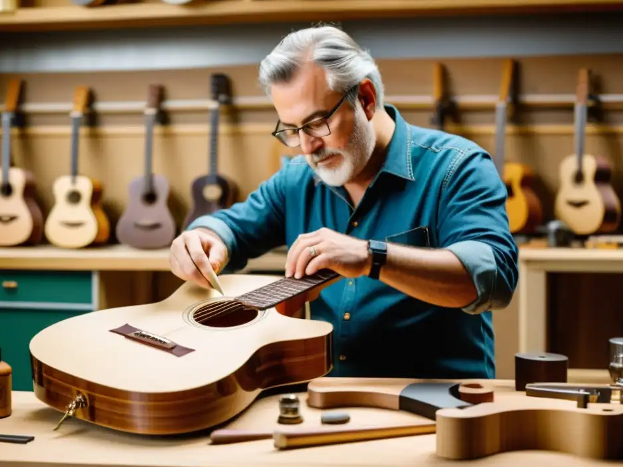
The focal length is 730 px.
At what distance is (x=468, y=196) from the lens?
1.51m

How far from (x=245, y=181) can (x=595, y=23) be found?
184 centimetres

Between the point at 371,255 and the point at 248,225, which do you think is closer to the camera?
the point at 371,255

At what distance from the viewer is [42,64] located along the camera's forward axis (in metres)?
3.88

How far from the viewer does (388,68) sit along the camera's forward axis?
11.7 ft

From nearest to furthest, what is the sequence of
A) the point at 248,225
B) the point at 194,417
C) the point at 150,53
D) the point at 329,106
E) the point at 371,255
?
1. the point at 194,417
2. the point at 371,255
3. the point at 329,106
4. the point at 248,225
5. the point at 150,53

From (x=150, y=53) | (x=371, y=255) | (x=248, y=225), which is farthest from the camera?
(x=150, y=53)

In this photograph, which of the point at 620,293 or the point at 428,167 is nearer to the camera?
the point at 428,167

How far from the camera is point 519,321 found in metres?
3.04

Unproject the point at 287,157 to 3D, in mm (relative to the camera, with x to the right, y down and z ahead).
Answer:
(-115, -356, 3413)

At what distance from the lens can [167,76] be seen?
3.75 metres

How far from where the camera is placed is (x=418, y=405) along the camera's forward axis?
43.8 inches

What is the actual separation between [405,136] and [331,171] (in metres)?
0.22

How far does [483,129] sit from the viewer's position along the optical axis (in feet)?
11.5

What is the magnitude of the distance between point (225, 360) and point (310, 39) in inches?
29.9

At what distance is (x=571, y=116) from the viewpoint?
3.47 m

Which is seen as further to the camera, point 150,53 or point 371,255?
point 150,53

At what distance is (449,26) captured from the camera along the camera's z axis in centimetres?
354

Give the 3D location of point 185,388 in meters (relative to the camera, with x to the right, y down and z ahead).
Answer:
(-0.17, 0.21, 1.00)

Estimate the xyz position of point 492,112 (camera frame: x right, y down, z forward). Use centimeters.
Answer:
(87, -59, 353)

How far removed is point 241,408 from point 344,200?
28.5 inches

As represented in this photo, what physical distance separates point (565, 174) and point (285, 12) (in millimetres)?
1485

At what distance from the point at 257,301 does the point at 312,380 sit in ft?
0.57
